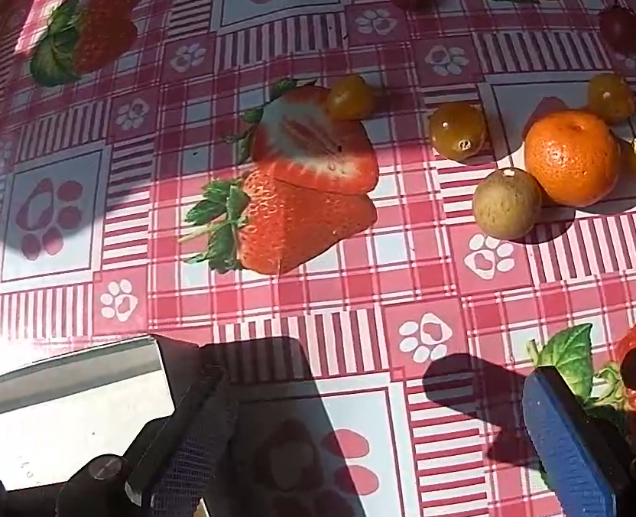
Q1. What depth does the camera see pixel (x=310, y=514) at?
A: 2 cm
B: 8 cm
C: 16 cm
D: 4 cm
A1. C

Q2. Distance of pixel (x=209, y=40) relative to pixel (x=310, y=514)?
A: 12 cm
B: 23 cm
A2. B

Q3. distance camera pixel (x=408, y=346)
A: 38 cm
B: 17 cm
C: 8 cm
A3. B

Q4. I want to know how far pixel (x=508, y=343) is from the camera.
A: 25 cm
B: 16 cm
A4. B

